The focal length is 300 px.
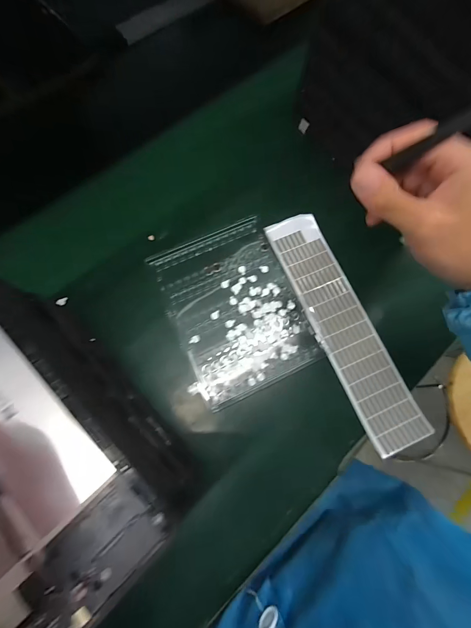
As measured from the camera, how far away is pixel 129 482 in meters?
0.174

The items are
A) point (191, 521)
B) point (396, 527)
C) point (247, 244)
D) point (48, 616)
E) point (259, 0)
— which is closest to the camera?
point (48, 616)

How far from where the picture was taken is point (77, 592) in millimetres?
157

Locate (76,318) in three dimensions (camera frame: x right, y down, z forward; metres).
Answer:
(-0.197, 0.006, 0.369)

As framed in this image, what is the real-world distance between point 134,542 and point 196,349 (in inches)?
8.59

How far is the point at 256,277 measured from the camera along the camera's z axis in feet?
1.297

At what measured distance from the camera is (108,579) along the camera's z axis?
16.0cm

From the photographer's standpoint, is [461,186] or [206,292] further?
[206,292]

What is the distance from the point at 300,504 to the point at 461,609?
0.180 meters

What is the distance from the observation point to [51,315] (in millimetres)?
290

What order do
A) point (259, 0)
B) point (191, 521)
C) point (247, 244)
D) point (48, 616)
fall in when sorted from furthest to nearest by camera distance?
point (259, 0), point (247, 244), point (191, 521), point (48, 616)

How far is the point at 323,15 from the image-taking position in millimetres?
337

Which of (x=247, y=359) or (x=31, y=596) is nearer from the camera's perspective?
(x=31, y=596)

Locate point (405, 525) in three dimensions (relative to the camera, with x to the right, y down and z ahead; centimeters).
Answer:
(13.5, 16.8, 23.6)

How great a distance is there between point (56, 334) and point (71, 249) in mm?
204

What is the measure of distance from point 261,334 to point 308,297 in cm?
8.2

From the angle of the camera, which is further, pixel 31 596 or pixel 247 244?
pixel 247 244

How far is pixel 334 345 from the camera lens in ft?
1.242

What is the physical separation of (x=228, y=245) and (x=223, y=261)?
0.083 feet

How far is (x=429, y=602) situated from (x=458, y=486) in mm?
1139

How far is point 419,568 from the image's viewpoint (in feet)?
0.655

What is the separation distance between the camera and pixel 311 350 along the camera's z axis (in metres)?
0.375

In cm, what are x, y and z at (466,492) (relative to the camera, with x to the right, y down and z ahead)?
(77.3, 59.7, 99.7)
